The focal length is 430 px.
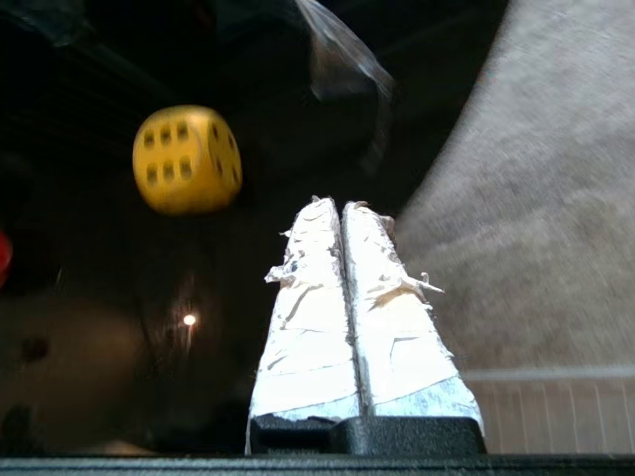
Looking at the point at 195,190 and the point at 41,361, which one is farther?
the point at 41,361

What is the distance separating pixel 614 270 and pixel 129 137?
65.4 cm

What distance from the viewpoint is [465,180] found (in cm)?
67.8

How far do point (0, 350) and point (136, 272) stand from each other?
152 millimetres

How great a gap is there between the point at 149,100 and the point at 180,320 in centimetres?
16.0

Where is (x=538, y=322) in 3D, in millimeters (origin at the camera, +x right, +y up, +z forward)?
(325, -125, 636)

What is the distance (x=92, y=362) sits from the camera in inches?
11.49

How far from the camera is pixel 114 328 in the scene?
28.9 centimetres

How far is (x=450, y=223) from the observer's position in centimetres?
67.9

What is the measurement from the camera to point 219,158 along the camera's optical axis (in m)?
0.26

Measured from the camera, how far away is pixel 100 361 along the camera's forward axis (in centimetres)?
29.0

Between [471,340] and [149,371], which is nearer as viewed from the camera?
[149,371]

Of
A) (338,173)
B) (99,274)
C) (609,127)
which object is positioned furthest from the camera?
(609,127)

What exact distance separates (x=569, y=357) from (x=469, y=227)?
233 mm

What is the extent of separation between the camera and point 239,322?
262mm

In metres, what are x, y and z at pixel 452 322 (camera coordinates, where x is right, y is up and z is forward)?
(0.207, -0.132, 0.665)

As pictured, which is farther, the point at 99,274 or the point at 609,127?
the point at 609,127

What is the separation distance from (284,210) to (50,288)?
21.2 centimetres

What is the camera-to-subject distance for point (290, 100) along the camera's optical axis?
267mm

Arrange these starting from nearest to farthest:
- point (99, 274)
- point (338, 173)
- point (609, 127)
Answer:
point (338, 173), point (99, 274), point (609, 127)

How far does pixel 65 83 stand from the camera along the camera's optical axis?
1.132ft

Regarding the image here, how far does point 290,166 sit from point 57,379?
23.0cm

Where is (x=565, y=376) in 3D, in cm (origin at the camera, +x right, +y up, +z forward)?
(35.6, -20.0, 61.9)
